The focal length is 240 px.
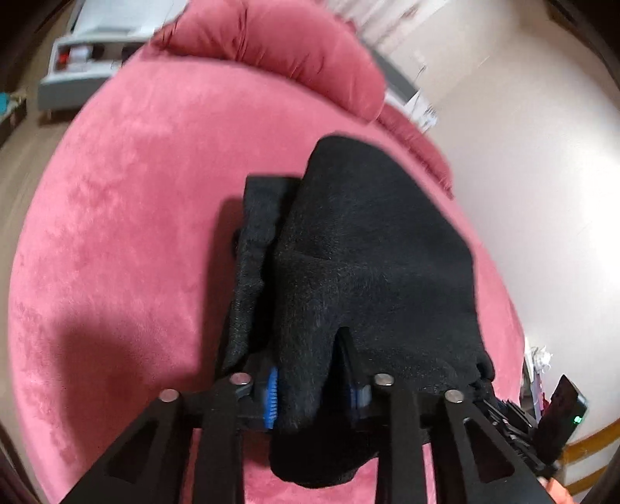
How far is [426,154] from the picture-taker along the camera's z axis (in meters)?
1.082

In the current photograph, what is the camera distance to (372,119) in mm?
836

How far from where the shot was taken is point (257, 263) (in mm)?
146

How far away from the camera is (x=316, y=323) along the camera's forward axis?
108 millimetres

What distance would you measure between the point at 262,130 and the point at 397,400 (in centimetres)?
40.8

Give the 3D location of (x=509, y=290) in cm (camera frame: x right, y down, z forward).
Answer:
(173.5, 20.0, 147.4)

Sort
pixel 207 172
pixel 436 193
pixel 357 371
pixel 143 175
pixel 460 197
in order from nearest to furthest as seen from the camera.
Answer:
pixel 357 371 < pixel 143 175 < pixel 207 172 < pixel 436 193 < pixel 460 197

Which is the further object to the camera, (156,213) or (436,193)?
(436,193)

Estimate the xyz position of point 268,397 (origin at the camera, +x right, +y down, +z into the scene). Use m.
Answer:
(-0.013, 0.045, 0.072)

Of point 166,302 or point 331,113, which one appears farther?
point 331,113

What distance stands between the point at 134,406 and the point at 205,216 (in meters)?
0.176

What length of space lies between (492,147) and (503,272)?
111.4 centimetres

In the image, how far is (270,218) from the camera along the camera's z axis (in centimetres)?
16.6

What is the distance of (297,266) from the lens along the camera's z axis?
12.4 centimetres

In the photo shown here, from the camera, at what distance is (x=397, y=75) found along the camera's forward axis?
131.0cm

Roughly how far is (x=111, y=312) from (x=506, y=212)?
2315mm

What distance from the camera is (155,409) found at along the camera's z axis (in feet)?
0.176
